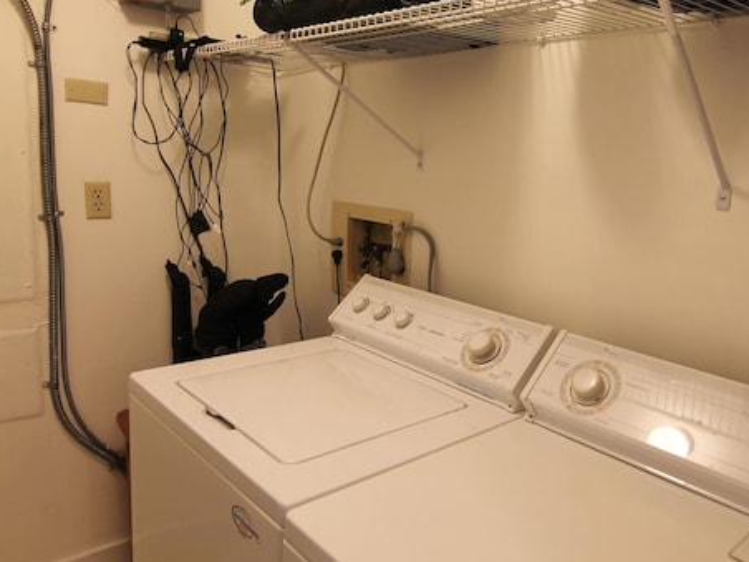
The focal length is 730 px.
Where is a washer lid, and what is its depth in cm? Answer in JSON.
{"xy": [318, 402], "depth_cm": 118.8}
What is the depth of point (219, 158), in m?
1.897
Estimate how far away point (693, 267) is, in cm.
115.1
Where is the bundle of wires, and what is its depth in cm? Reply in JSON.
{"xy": [186, 145], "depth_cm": 182.9}
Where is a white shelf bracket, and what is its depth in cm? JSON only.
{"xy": [696, 96], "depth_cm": 106.0}
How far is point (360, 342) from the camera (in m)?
1.487
